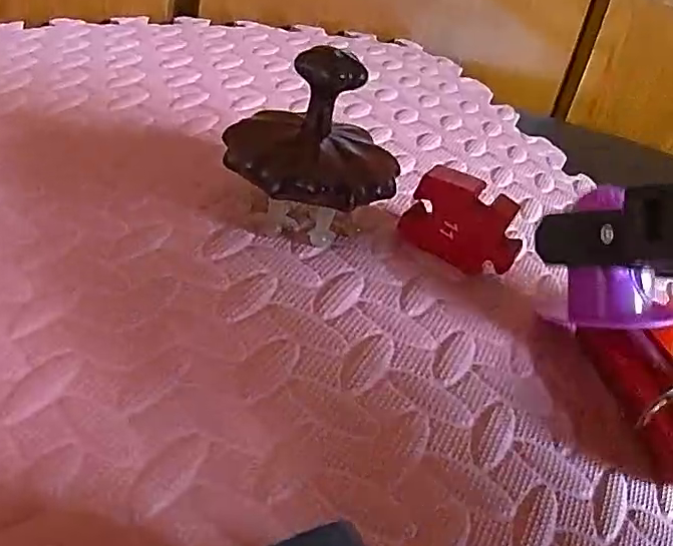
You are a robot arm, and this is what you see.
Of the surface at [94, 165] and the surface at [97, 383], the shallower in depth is the surface at [97, 383].
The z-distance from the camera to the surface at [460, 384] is 19 cm.
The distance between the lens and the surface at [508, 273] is 25 cm.
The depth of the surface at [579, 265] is 20 cm.
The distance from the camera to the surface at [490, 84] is 58 cm.
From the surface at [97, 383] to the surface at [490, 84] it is 53 cm.
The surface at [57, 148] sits 25 cm from the camera.
